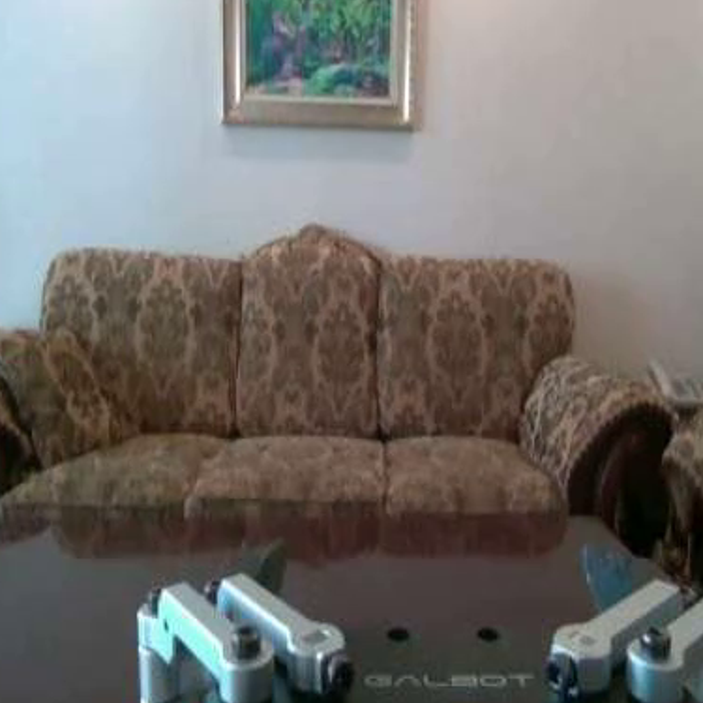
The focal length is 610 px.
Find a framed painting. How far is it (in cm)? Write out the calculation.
Location: (319, 6)
Opposite edges: (224, 17), (415, 17)
Apparent span = 415 − 224 = 191 px
True span ≈ 80.1 cm
Depth = focal length × true span / apparent span = 610 × 80.1 / 191 = 255.8 cm
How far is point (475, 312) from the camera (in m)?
2.357
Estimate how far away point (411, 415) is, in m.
2.319
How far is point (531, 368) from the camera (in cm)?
234.7
